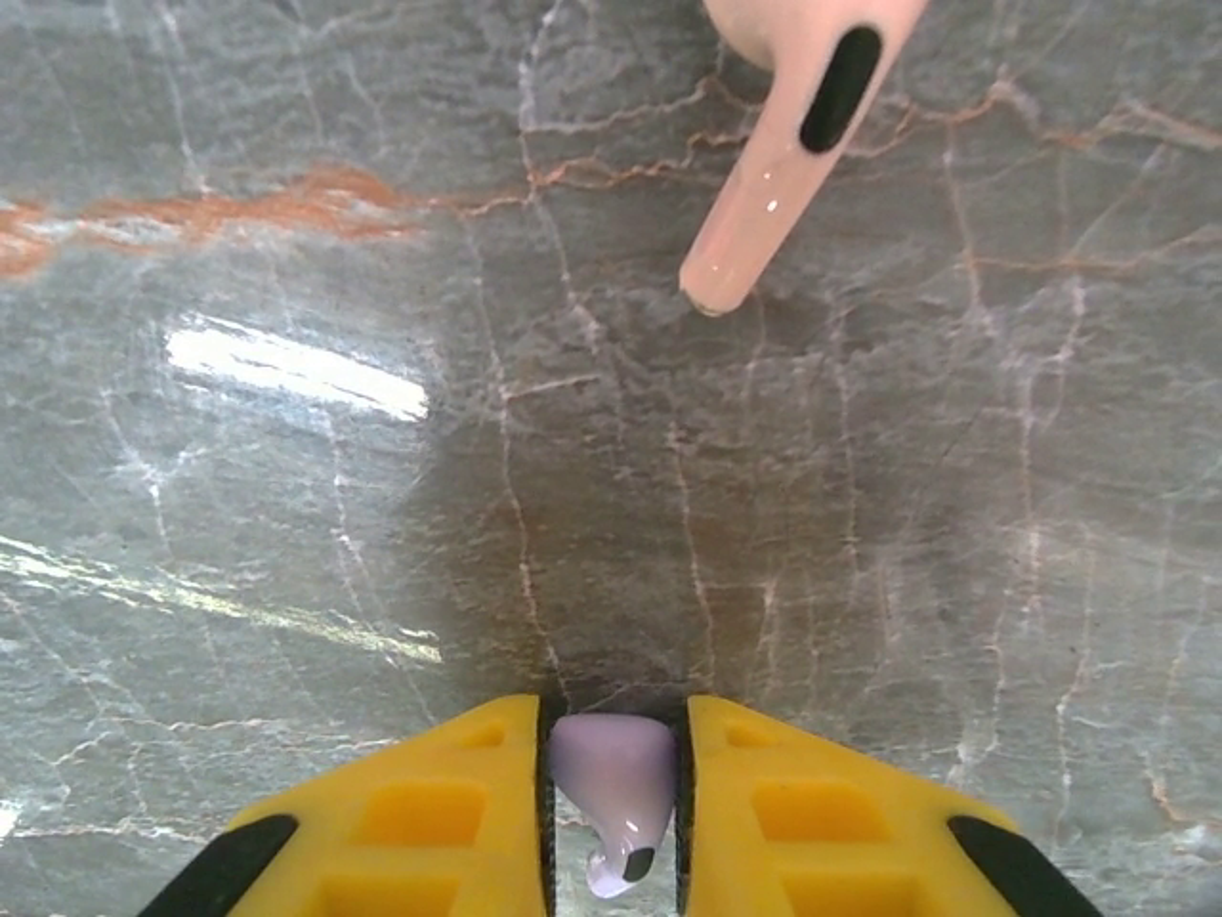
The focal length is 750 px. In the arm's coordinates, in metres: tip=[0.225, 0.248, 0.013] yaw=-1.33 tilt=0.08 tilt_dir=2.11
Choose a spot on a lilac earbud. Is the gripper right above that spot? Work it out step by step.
Lilac earbud: at (606, 793)
Spot straight below the gripper: (621, 733)
Error right in the image ≈ -0.001 m
Error up in the image ≈ -0.003 m
Image right, in the arm's axes = (cos(yaw), sin(yaw)) = (cos(-1.33), sin(-1.33)) = (0.238, -0.971)
Image up, in the arm's axes = (-sin(yaw), cos(yaw)) = (0.971, 0.238)
Move = error right × image right + error up × image up = -0.001 × (0.238, -0.971) + (-0.003) × (0.971, 0.238) = (-0.003, 0.000) m
Target = tip + move = (0.225, 0.248) + (-0.003, 0.000) = (0.222, 0.248) m
Length of the move = √((-0.003)² + 0.000²) = 0.003 m
Lined up (within 0.02 m)? 0.003 < 0.02, so yes
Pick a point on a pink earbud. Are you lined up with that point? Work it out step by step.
Pink earbud: at (783, 163)
Spot straight below the gripper: (621, 733)
Error right in the image ≈ 0.013 m
Error up in the image ≈ 0.068 m
Image right, in the arm's axes = (cos(yaw), sin(yaw)) = (cos(-1.33), sin(-1.33)) = (0.238, -0.971)
Image up, in the arm's axes = (-sin(yaw), cos(yaw)) = (0.971, 0.238)
Move = error right × image right + error up × image up = 0.013 × (0.238, -0.971) + 0.068 × (0.971, 0.238) = (0.069, 0.004) m
Target = tip + move = (0.225, 0.248) + (0.069, 0.004) = (0.294, 0.252) m
Length of the move = √(0.069² + 0.004²) = 0.069 m
Lined up (within 0.02 m)? 0.069 ≥ 0.02, so no
